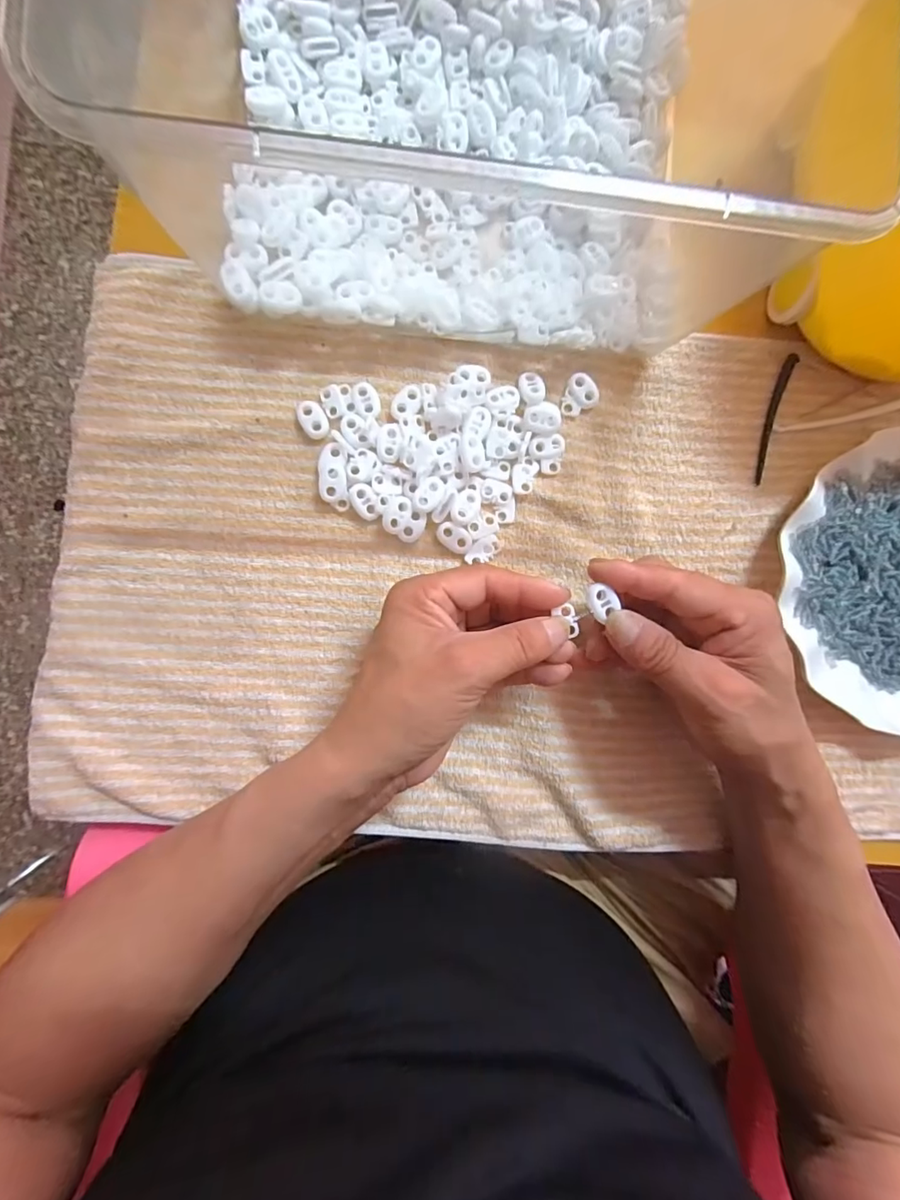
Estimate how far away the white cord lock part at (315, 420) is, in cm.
29.7
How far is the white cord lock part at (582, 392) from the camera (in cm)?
31.1
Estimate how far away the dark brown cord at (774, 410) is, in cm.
32.5
